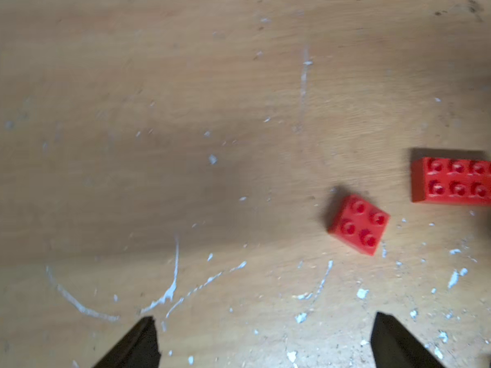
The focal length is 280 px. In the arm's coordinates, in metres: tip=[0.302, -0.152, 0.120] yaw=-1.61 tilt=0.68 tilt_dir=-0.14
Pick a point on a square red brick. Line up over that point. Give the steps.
Square red brick: at (360, 224)
Spot straight below the gripper: (247, 278)
Gap right in the image: about 0.080 m
Gap up in the image: about 0.035 m
Image right, in the arm's axes = (cos(yaw), sin(yaw)) = (cos(-1.61), sin(-1.61)) = (-0.039, -0.999)
Image up, in the arm's axes = (-sin(yaw), cos(yaw)) = (0.999, -0.039)
Move = gap right * image right + gap up * image up = 0.080 * (-0.039, -0.999) + 0.035 * (0.999, -0.039) = (0.032, -0.081) m
Target = tip + move = (0.302, -0.152) + (0.032, -0.081) = (0.334, -0.233) m
Length of the move = sqrt(0.032^2 + (-0.081)^2) = 0.087 m
Lined up before the move (within 0.02 m)? 0.087 >= 0.02, so no
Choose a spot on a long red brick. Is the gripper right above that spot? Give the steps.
Long red brick: at (459, 182)
Spot straight below the gripper: (247, 278)
Gap right in the image: about 0.158 m
Gap up in the image: about 0.064 m
Image right, in the arm's axes = (cos(yaw), sin(yaw)) = (cos(-1.61), sin(-1.61)) = (-0.039, -0.999)
Image up, in the arm's axes = (-sin(yaw), cos(yaw)) = (0.999, -0.039)
Move = gap right * image right + gap up * image up = 0.158 * (-0.039, -0.999) + 0.064 * (0.999, -0.039) = (0.058, -0.160) m
Target = tip + move = (0.302, -0.152) + (0.058, -0.160) = (0.360, -0.312) m
Length of the move = sqrt(0.058^2 + (-0.160)^2) = 0.170 m
Lined up (within 0.02 m)? 0.170 >= 0.02, so no
